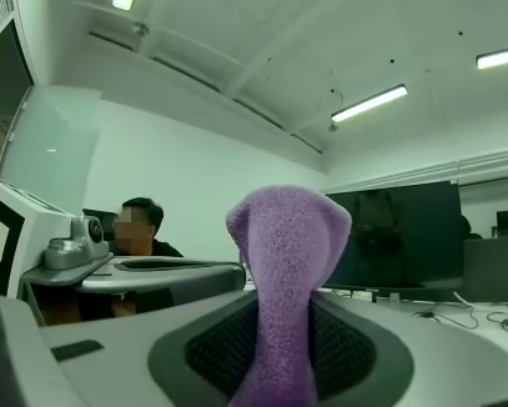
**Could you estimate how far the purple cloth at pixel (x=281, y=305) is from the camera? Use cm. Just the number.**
9

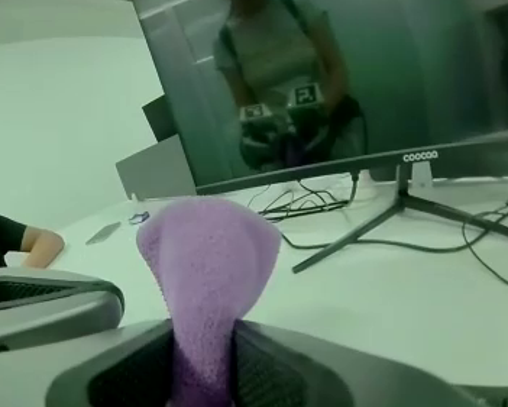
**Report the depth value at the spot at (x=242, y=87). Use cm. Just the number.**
26

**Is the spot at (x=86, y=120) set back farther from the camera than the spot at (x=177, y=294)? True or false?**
true

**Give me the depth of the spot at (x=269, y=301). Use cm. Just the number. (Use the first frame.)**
9

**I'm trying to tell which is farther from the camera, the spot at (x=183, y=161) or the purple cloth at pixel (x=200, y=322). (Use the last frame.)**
spot at (x=183, y=161)

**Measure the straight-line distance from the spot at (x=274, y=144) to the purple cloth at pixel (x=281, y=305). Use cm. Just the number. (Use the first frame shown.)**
370

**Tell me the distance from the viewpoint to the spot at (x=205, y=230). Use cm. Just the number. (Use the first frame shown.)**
253

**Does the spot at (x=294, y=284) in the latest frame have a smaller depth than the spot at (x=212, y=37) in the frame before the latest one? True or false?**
true

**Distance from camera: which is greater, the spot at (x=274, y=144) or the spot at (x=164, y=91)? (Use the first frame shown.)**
spot at (x=274, y=144)

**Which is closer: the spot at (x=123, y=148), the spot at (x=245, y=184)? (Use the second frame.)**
spot at (x=245, y=184)

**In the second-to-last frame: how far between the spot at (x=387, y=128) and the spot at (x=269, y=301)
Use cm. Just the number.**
406

